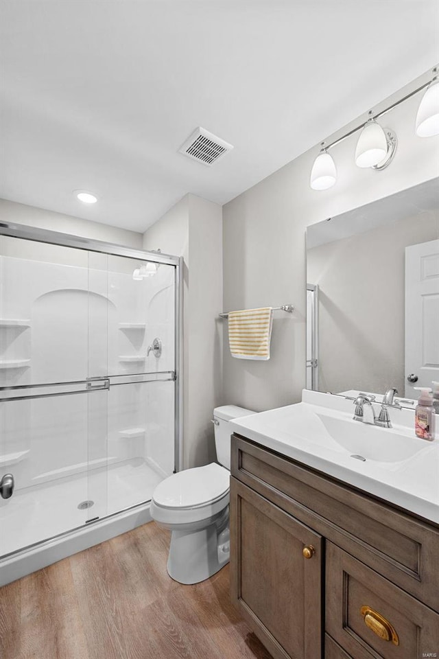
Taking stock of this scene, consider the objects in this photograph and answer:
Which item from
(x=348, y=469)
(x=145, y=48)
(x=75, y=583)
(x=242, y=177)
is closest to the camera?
(x=348, y=469)

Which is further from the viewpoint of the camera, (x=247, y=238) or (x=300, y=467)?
(x=247, y=238)

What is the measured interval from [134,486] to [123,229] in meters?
2.26

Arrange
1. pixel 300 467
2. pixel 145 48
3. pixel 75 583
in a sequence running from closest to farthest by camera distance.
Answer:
pixel 300 467 < pixel 145 48 < pixel 75 583

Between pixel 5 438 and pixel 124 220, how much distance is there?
1936mm

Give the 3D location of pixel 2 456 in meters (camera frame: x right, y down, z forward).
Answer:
(-1.43, 0.84, 1.90)

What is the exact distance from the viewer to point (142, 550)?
1.68 meters

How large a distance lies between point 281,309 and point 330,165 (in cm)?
76

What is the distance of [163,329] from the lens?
85.0 inches

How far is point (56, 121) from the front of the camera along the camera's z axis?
4.68ft

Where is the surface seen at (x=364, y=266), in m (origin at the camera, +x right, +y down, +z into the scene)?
(0.68, -0.29, 1.35)

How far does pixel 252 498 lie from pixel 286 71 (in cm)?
168

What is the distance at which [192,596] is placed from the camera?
1.37m

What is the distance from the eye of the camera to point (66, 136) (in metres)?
1.53

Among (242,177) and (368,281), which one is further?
(242,177)

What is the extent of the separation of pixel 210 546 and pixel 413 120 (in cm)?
219

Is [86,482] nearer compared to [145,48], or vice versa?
[145,48]

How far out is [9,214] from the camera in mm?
2238

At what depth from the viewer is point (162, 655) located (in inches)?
44.0

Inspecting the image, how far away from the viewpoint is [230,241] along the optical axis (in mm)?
2191

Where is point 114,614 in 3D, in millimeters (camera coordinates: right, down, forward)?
(-467, 1263, 1281)

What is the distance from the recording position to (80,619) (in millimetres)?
1259

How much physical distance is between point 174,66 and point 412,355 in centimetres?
150
